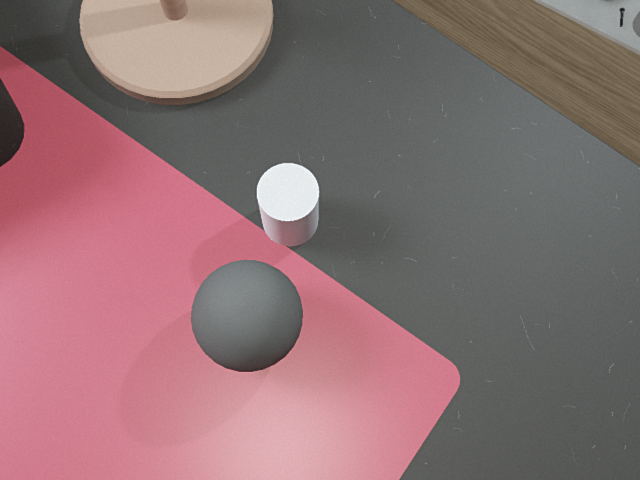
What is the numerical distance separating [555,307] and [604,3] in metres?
1.320

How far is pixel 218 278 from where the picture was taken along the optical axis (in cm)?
34.1

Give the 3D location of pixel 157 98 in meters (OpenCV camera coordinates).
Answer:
(-0.096, -0.084, 0.417)

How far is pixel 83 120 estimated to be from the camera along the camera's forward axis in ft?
1.386

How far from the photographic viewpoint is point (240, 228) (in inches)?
15.82

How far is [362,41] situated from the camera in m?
0.441

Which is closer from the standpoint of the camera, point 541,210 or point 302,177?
point 302,177

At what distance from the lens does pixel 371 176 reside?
0.413 m

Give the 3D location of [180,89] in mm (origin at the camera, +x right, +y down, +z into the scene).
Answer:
(-82, -89, 414)

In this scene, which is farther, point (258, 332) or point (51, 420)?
point (51, 420)

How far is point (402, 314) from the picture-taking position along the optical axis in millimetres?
387

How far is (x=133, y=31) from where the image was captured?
1.397 feet

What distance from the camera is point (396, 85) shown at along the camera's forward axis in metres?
0.432

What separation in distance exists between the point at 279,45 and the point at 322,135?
68 mm

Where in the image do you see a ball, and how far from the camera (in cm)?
(247, 315), 32.9 cm

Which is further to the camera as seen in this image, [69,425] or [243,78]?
[243,78]

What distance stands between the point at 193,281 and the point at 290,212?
0.074 meters

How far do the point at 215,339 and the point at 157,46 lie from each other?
7.59 inches
